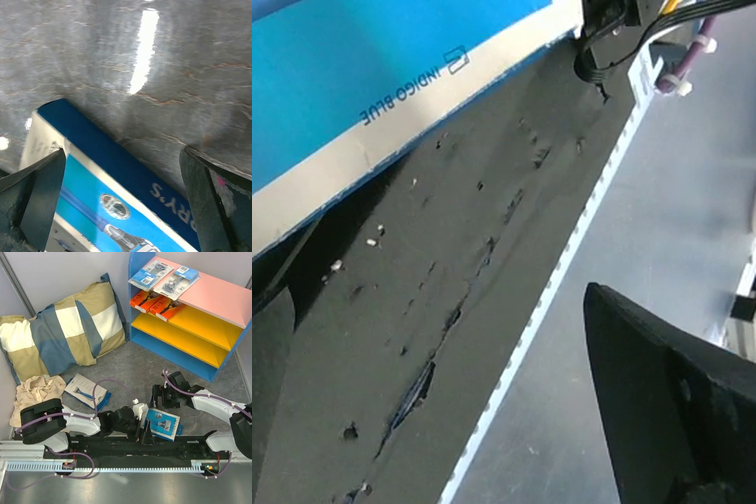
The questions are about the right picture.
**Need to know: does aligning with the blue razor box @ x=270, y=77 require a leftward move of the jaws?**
yes

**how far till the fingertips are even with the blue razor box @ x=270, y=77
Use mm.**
9mm

